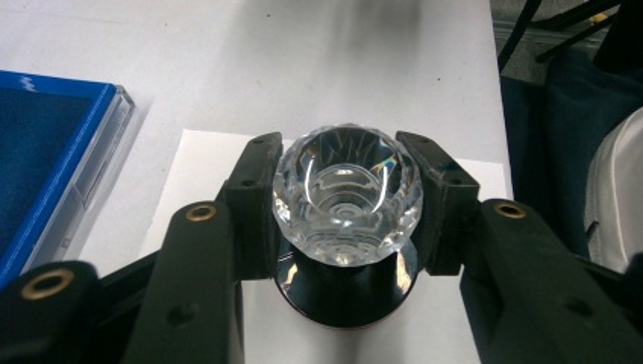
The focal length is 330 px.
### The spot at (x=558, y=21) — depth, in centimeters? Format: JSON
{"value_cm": 112.3}

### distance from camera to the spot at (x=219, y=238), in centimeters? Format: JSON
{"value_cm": 6.8}

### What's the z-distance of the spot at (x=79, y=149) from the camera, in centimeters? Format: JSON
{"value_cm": 13.5}

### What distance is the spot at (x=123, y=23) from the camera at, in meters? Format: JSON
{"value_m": 0.187}

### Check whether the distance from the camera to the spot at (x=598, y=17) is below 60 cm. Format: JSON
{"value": false}

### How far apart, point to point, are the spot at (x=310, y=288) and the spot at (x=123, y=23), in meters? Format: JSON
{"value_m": 0.186}

